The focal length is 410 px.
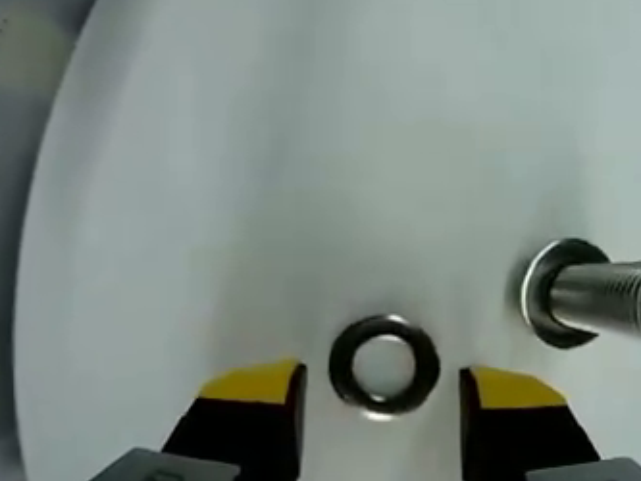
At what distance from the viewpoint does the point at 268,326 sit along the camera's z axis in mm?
137

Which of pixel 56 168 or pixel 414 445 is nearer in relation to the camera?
pixel 414 445

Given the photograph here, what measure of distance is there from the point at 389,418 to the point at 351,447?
0.017 metres

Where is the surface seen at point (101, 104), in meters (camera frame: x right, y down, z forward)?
(-0.098, -0.056, 0.154)

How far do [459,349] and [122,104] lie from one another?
161 millimetres

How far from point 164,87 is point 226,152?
4.2cm

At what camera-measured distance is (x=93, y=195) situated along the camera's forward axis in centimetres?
15.1

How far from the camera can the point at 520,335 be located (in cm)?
12.4

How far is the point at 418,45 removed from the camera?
0.444 ft

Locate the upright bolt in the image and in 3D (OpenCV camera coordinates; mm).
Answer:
(613, 295), at (64, 14, 73)

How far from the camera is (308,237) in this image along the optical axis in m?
0.137

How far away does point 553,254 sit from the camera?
11.4 cm

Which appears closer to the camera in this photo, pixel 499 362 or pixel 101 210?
pixel 499 362

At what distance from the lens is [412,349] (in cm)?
12.8

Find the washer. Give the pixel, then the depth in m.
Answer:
(382, 362), 0.130 m

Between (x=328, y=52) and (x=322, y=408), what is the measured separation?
12.7cm

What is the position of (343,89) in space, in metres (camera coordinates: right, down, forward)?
(0.008, -0.054, 0.138)

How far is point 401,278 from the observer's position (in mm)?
131
